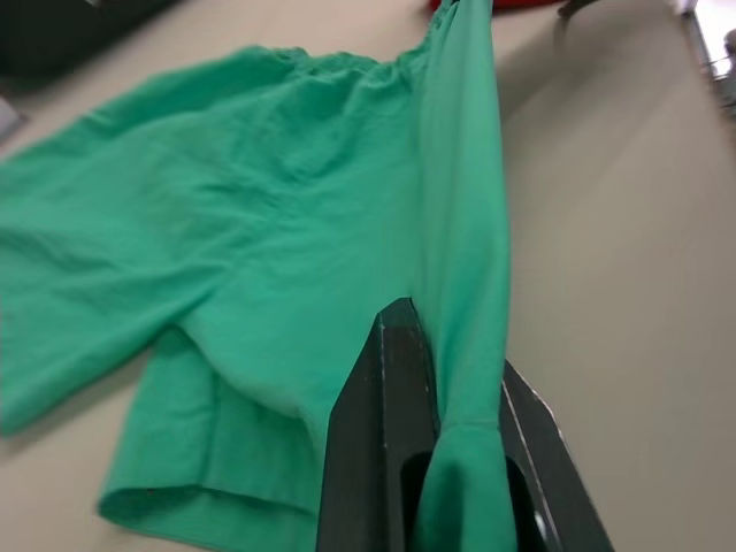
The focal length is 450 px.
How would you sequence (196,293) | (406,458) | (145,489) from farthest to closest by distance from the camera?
(196,293), (145,489), (406,458)

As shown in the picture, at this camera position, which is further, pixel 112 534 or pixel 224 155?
pixel 224 155

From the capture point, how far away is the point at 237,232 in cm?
24.8

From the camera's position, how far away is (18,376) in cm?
22.8

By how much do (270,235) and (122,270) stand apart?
8.6cm

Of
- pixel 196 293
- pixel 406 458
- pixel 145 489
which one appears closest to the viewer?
pixel 406 458

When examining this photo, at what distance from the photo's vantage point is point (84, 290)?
0.818 ft

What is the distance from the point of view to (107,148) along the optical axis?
1.082 ft

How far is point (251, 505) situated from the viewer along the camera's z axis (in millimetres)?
155

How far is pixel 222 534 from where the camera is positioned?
152 millimetres

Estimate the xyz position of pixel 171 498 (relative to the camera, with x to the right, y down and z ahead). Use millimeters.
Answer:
(-72, 83, 165)

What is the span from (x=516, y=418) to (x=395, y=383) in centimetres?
1.7

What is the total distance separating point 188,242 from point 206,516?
0.146 m

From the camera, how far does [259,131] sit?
26.7cm

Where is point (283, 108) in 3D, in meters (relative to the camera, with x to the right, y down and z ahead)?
(-0.049, -0.097, 0.263)

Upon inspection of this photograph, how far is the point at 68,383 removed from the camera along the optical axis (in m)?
0.218

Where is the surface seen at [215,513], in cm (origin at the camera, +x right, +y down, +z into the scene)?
(-5.3, 8.4, 15.7)

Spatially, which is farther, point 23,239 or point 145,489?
point 23,239

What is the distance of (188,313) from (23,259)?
0.140 meters

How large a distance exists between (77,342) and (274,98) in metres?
0.171

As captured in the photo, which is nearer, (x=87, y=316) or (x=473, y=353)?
(x=473, y=353)

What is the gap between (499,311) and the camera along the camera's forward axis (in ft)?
0.232

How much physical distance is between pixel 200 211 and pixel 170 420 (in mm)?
124
